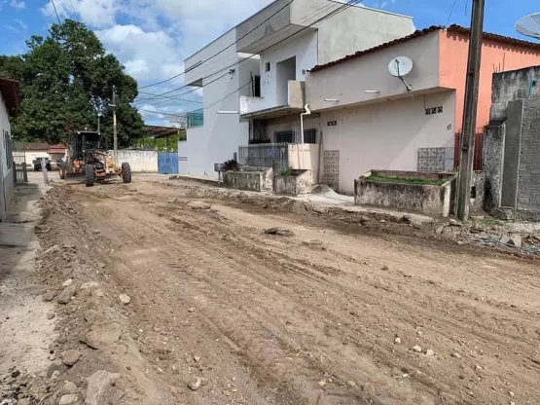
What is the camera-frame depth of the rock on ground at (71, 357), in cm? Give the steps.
Edges: (61, 356), (81, 356)
Actual size parallel to the image plane ≈ 16.8 cm
Size in pixels = 81 - 61 = 20 px
Focal length ≈ 420 px
Distance = focal length × actual size / size in pixels = 420 × 16.8 / 20 = 352.8 cm
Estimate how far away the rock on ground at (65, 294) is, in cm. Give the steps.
Edges: (74, 285), (60, 303)
Actual size parallel to the image plane ≈ 29.0 cm
Size in pixels = √((74 - 60)² + (303 - 285)²) = 23 px
Distance = focal length × actual size / size in pixels = 420 × 29.0 / 23 = 529.6 cm
